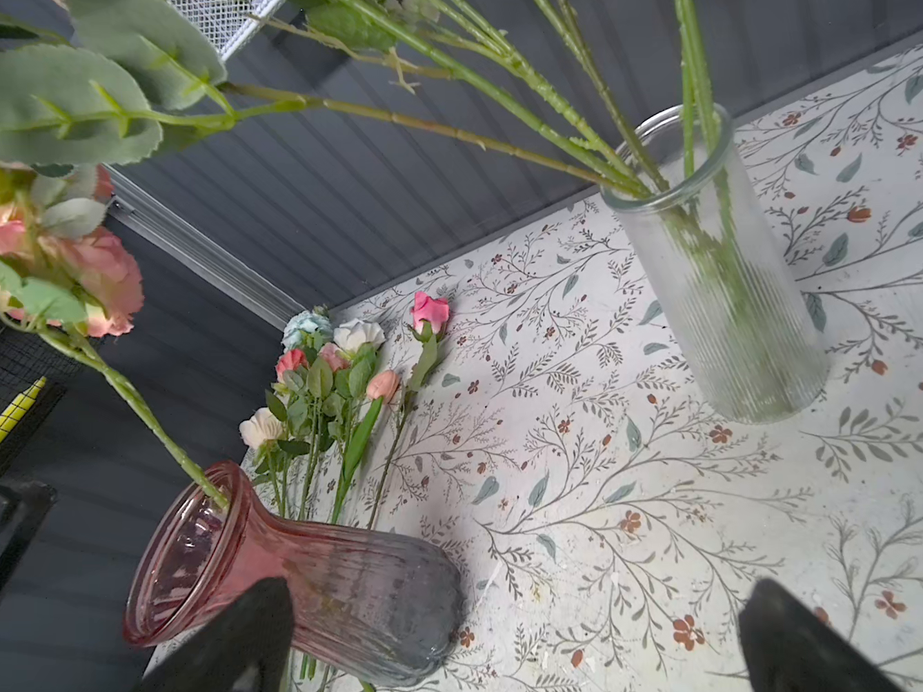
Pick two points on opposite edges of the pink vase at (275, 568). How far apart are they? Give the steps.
Actual size ≈ 22.5 cm
Opposite edges: (147, 547), (463, 599)
Size in pixels = sqrt((463 - 147)^2 + (599 - 547)^2) = 320 px
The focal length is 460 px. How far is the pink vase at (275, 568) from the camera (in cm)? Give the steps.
Distance = focal length * actual size / size in pixels = 460 * 22.5 / 320 = 32.3 cm
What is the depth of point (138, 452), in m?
0.723
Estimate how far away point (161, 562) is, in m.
0.300
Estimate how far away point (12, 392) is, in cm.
60.8
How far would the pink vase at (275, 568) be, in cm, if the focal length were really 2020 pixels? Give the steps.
Distance = focal length * actual size / size in pixels = 2020 * 22.5 / 320 = 142.0 cm
